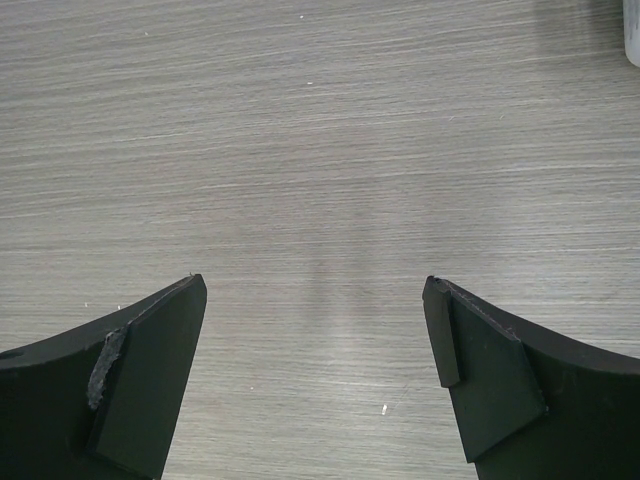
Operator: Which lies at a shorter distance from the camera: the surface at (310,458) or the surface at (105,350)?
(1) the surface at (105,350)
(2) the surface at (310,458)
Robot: 1
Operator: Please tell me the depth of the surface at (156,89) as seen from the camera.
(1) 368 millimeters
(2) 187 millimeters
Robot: 1
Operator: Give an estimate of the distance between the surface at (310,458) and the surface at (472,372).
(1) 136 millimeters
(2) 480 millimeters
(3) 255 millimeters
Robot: 3
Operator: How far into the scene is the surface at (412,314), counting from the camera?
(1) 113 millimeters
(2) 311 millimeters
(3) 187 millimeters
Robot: 2
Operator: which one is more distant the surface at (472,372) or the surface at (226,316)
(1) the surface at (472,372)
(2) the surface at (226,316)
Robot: 2
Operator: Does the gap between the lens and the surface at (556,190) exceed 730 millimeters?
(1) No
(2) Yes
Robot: 1
